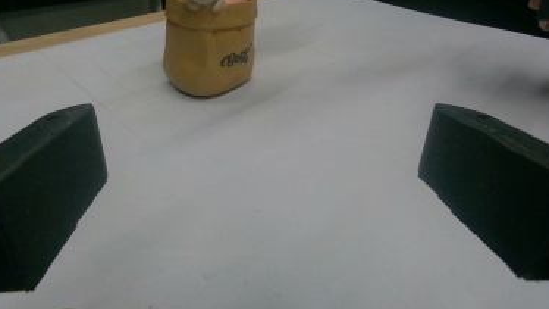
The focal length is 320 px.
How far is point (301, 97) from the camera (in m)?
0.292
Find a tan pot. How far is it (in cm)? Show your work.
Location: (209, 46)
Edges: (166, 42), (252, 46)
Size in pixels = √((252 − 166)² + (46 − 42)²) = 86 px
True size ≈ 7.4 cm
Distance from the camera = focal length × true size ÷ size in pixels = 320 × 7.4 ÷ 86 = 27.5 cm
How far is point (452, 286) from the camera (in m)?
0.153
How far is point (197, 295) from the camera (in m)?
0.143
